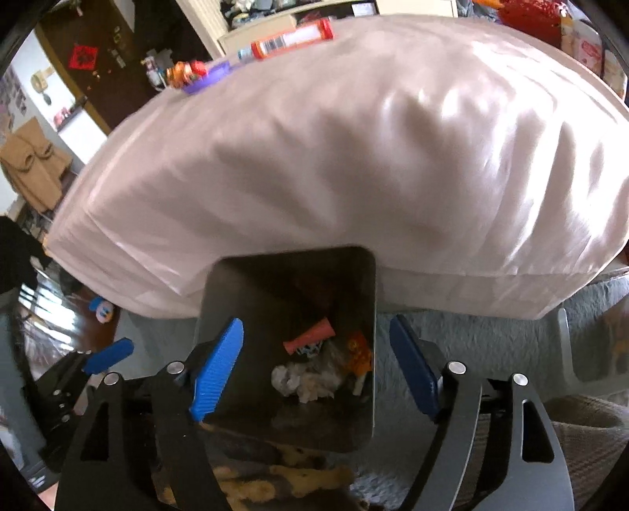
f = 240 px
### Give the depth of the surface at <282, 164> relative to the camera. (Unit: mm) Number only.
125

### Find the depth of the bin near <362, 424>. (Unit: mm) Number only.
160

### What's the range from the camera to the surface at <220, 308> in mm? Number only.
274

### the depth at the surface at <424, 260> in mm? Number only.
200

### Estimate the camera's range to the surface at <162, 376>. (Unit: mm) Number only.
66

### Depth reading at the surface at <342, 462> in mm? Number only.
298

### Any idea how far the surface at <162, 376> is from the surface at <250, 84> in mm? Number only.
202

### distance camera the surface at <250, 84>
(Unit: mm) Number only.
153

